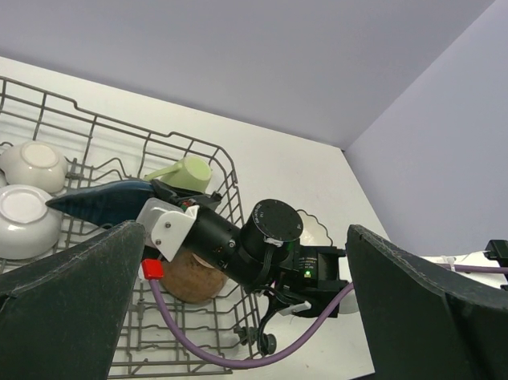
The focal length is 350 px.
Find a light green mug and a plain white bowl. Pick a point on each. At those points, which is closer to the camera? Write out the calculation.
Light green mug: at (188, 175), depth ~ 60.5 cm
Plain white bowl: at (15, 225), depth ~ 45.2 cm
Compare the depths: 45.2 < 60.5
Closer: plain white bowl
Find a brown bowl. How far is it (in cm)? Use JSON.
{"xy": [194, 281], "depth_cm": 54.0}
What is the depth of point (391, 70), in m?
1.00
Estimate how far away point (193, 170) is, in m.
0.61
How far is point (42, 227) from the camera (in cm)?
47.5
